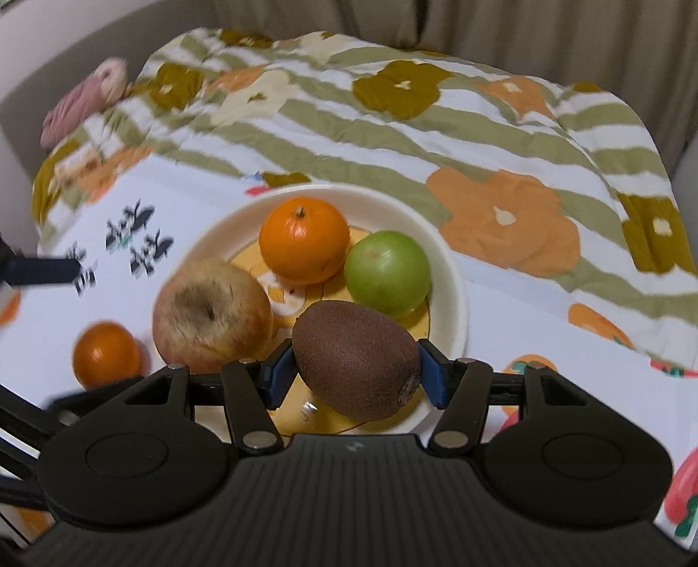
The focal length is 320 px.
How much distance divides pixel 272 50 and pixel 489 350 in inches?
55.30

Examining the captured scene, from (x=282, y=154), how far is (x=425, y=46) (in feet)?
2.309

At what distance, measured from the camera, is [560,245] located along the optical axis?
0.439 metres

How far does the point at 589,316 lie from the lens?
0.219 metres

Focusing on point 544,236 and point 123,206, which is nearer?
point 123,206

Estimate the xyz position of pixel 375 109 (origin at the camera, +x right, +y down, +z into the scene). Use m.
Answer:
(0.053, -0.388, 0.718)

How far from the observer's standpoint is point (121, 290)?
0.807 ft

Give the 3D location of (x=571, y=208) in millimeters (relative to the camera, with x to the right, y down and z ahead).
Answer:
(381, -107, 469)

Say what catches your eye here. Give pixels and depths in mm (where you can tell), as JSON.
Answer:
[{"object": "brown kiwi", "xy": [355, 357], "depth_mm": 115}, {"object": "cream plate", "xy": [453, 279], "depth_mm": 190}, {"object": "green fruit", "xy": [388, 272], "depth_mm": 183}, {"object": "pink soft toy", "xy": [83, 104]}, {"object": "reddish apple", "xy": [211, 314], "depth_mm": 154}]

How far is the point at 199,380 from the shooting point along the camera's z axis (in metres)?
0.087

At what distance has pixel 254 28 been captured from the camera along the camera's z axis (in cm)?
117.8

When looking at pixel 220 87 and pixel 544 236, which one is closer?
pixel 544 236

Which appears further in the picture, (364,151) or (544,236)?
(364,151)

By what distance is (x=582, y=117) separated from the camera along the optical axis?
63.7cm

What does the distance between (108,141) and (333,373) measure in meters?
1.067

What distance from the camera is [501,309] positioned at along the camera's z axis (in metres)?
0.215

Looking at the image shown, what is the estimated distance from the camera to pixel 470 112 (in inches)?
23.48

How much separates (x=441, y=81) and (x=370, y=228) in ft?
2.092
